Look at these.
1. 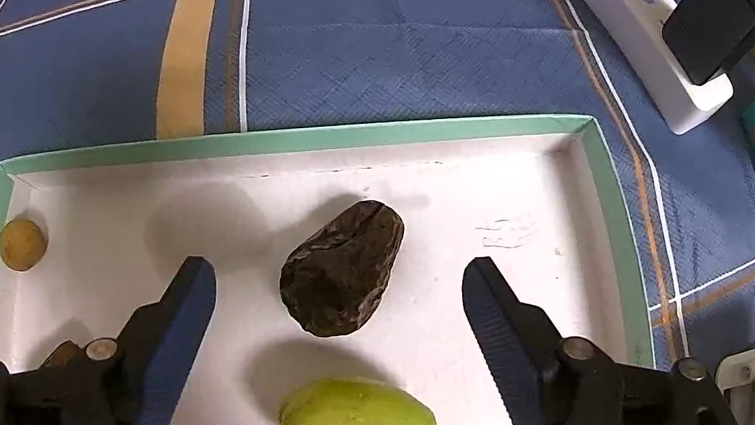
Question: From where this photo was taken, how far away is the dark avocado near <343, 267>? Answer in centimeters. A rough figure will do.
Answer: 14 centimetres

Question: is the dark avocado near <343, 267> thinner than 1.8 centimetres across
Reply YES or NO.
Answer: NO

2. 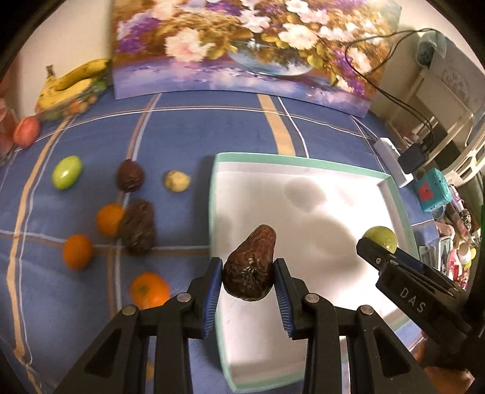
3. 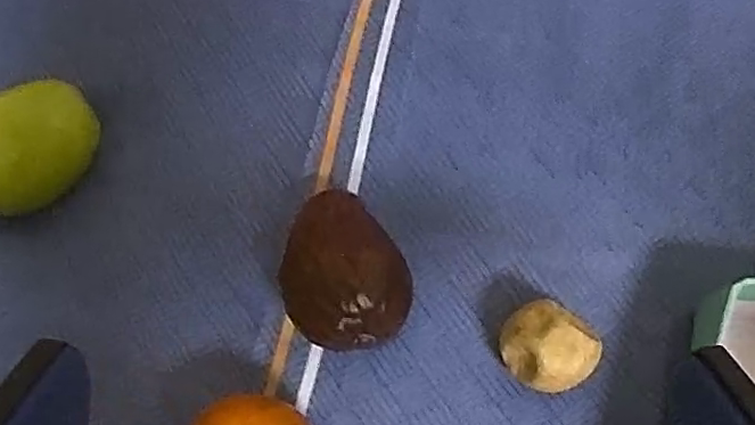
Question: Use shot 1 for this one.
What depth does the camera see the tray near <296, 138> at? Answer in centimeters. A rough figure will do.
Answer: 17 centimetres

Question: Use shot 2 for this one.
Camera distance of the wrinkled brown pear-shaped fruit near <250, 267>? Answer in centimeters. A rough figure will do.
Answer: 11 centimetres

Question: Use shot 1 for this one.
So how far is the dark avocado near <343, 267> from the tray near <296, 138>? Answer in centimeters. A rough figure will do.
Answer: 6 centimetres

